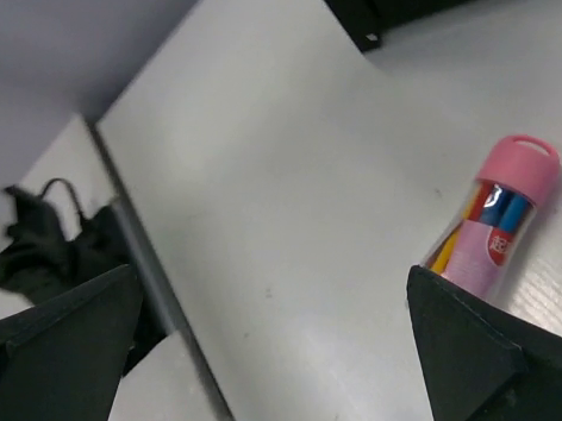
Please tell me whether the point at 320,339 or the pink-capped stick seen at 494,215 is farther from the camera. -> The point at 320,339
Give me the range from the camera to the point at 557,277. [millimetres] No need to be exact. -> Roughly 278 millimetres
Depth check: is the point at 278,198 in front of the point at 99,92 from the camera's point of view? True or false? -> True
